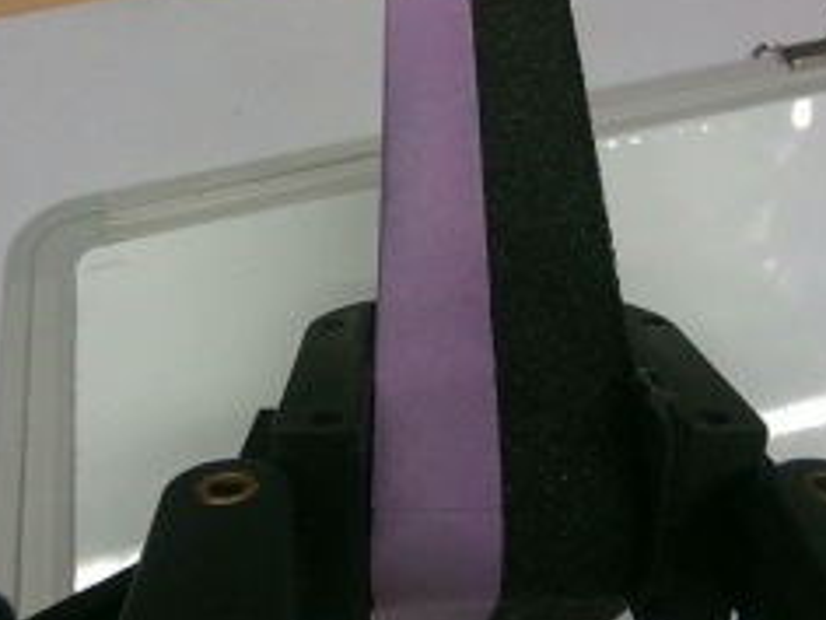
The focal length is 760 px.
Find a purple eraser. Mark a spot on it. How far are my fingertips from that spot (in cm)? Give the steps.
Where the fingertips would meet: at (478, 391), depth: about 11.4 cm
Purple eraser: at (435, 446), depth: about 7.3 cm
Forward = object depth - fingertip depth = 7.3 - 11.4 = -4.1 cm
Right of the fingertips: about -0.7 cm
Down from the fingertips: about 0.3 cm
Straight-line distance = sqrt(forward^2 + right^2 + down^2) = sqrt((-4.1)^2 + (-0.7)^2 + 0.3^2) = 4.2 cm
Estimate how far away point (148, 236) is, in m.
0.197
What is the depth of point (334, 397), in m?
0.075
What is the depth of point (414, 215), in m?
0.082
